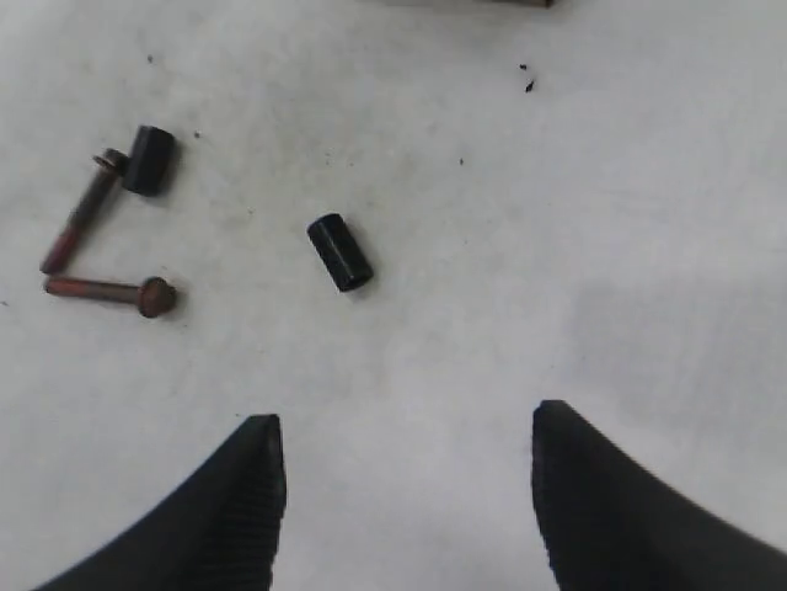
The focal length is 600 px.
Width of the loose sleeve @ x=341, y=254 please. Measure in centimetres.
1.6 centimetres

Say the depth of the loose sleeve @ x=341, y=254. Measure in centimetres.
25.3 centimetres

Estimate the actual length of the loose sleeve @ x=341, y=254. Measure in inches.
1.4 inches

